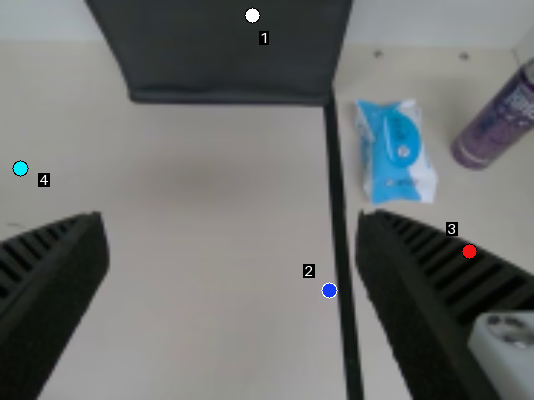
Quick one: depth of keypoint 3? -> 8.7 cm.
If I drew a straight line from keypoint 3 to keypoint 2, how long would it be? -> 35.5 cm.
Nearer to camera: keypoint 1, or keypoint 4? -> Keypoint 1.
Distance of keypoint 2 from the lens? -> 42.9 cm.
